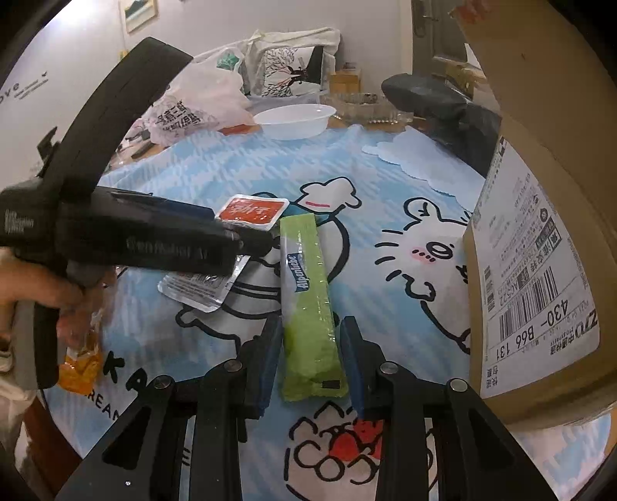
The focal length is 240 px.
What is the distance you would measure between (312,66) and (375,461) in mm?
1592

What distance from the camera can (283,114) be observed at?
1.258 feet

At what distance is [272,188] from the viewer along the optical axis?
0.242 meters

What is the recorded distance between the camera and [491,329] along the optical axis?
0.297 feet

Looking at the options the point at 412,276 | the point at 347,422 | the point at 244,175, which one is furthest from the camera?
the point at 244,175

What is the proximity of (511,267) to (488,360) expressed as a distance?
0.047 metres

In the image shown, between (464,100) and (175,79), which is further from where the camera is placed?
(175,79)

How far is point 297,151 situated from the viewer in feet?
0.997

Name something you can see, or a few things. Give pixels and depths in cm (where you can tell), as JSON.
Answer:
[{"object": "orange translucent packet", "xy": [78, 365]}, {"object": "long lime-green candy-stick wrapper", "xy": [306, 308], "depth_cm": 12.8}, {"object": "white shipping label", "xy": [540, 269]}, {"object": "white printed plastic bag", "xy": [189, 112], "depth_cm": 33.5}]

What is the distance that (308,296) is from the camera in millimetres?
134

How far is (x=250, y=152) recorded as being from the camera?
1.049ft

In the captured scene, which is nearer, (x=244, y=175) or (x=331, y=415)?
(x=331, y=415)

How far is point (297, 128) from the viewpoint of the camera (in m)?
0.316

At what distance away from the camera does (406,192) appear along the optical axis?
22.1 centimetres

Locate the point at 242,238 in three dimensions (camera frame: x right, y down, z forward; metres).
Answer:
(-0.040, -0.015, 0.140)

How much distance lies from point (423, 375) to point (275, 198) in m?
0.190

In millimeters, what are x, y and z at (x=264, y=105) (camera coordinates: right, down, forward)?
(-233, -850, 1065)

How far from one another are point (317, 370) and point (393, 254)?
0.338ft
